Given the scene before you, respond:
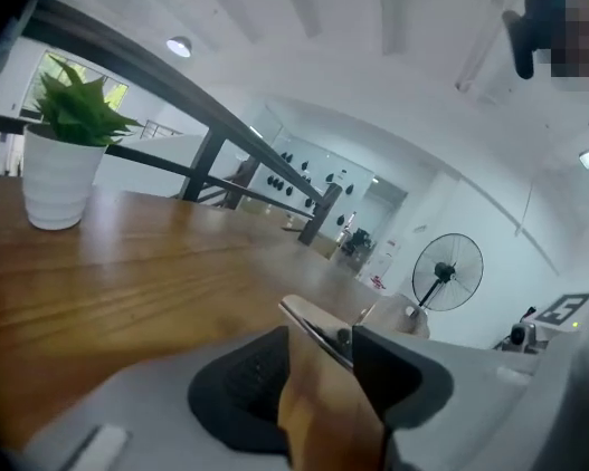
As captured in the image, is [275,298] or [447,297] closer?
[275,298]

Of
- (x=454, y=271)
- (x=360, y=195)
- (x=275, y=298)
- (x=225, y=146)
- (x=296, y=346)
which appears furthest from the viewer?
(x=360, y=195)

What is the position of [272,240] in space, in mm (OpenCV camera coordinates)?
(-66, 15, 501)

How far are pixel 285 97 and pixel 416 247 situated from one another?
282.8 centimetres

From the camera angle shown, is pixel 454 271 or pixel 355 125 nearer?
pixel 454 271

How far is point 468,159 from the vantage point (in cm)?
126.2

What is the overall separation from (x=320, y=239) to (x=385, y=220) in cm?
229.0

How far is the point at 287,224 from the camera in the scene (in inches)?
142.42

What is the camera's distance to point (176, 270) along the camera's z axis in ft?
0.608

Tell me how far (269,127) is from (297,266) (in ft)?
13.913

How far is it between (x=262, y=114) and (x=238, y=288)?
416.6cm

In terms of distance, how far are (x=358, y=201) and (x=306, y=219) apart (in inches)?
48.56

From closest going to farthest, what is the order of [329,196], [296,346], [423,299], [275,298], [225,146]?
[296,346] → [275,298] → [423,299] → [329,196] → [225,146]

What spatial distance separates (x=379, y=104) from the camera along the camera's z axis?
168.2 cm

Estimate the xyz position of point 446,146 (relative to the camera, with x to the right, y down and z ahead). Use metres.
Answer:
(1.700, -1.076, 1.372)

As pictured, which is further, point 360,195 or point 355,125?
point 360,195

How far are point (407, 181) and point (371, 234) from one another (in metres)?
1.943

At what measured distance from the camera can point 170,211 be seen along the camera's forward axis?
0.312 m

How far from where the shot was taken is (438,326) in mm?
1391

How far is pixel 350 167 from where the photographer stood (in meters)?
3.642

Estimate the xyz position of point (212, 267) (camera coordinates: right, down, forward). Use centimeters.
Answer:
(-11.8, 4.4, 23.4)

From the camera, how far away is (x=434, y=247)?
126.2 centimetres

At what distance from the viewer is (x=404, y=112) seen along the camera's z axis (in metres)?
1.565
